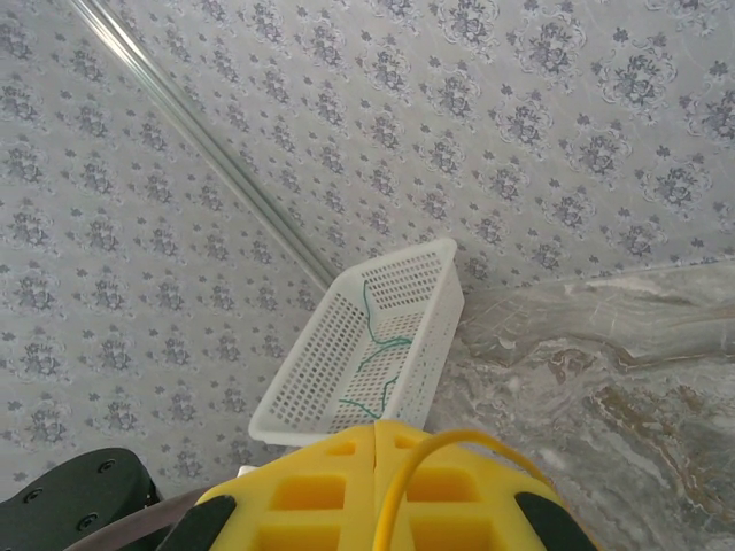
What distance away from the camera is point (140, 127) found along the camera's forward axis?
708 millimetres

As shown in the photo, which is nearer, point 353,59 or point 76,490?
point 76,490

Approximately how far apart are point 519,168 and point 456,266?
0.222 m

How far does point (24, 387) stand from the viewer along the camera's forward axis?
0.564 meters

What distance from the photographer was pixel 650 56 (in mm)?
406

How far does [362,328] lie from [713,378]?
521 mm

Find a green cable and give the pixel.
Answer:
(388,342)

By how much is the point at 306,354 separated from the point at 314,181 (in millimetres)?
284

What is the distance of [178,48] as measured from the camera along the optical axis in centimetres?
66.9

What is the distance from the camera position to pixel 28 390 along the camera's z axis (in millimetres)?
565

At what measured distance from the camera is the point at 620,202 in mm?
520

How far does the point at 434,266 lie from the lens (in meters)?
0.720

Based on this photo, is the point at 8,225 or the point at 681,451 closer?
the point at 681,451

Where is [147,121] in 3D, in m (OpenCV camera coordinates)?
(-0.357, -0.250, 0.718)

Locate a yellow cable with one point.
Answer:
[457, 439]

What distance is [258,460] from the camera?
766mm

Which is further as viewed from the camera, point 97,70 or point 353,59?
point 97,70

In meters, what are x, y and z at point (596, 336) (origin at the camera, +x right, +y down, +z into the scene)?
(0.266, 0.071, 0.521)
